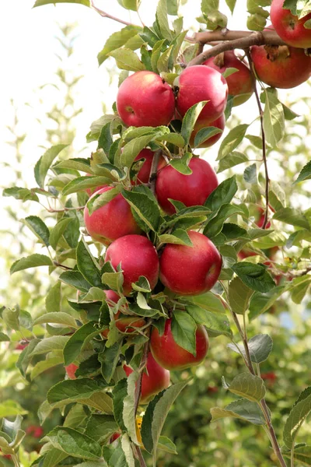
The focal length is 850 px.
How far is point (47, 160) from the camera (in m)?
1.202
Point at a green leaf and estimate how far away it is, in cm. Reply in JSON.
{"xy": [158, 416], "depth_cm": 99.6}
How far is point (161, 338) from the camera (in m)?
1.036
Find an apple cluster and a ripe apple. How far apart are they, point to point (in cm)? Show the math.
Apple cluster: pixel (169, 188), depth ≈ 103.2 cm
Ripe apple: pixel (190, 265), depth ≈ 97.2 cm
Offset across the image ≈ 9.4 cm
Depth offset = 103.2 - 97.2 = 6.0 cm
Distance = sqrt(offset across the image^2 + depth offset^2) = sqrt(9.4^2 + 6.0^2) = 11.2 cm
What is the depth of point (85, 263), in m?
0.984
